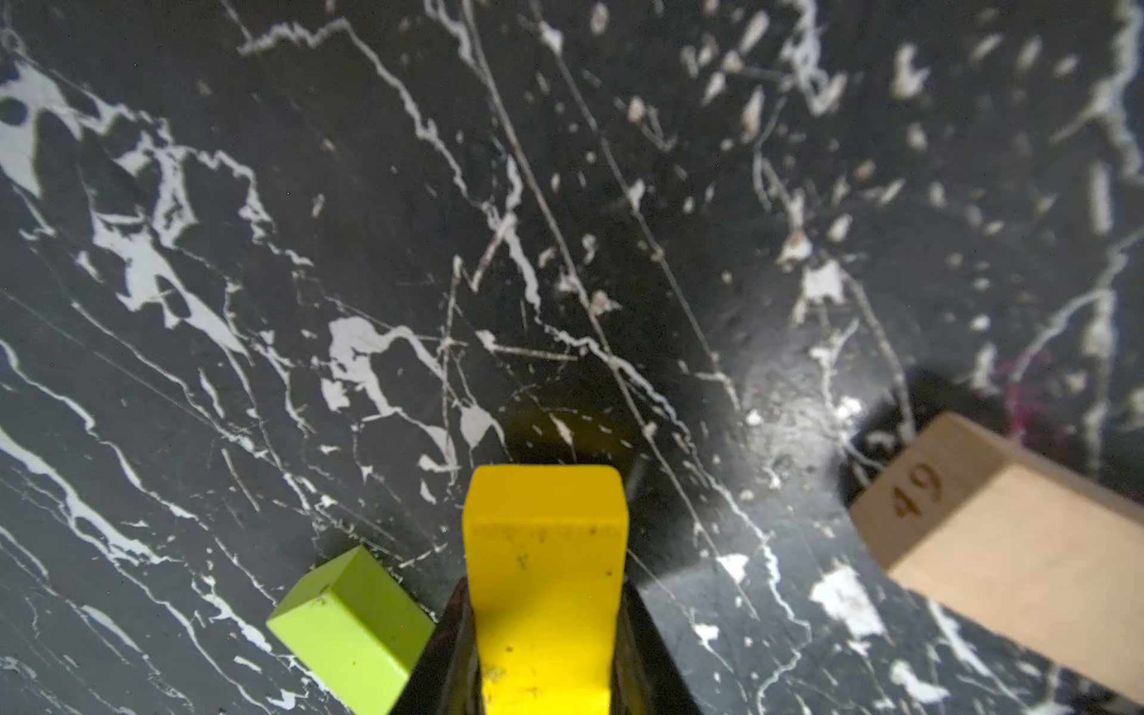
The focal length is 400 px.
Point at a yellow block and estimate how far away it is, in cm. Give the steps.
Pixel: (546, 517)
Endpoints: (469, 590), (620, 590)
Size in pixels = 620 − 469 = 151 px
Physical size ≈ 2.8 cm
Depth = focal length × physical size ÷ size in pixels = 400 × 2.8 ÷ 151 = 7.4 cm
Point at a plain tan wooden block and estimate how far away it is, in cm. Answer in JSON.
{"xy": [995, 532], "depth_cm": 6.0}
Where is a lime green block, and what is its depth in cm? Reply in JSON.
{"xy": [347, 619], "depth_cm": 9.9}
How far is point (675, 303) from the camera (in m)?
0.070
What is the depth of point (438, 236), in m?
0.074
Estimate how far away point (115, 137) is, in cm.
7.9
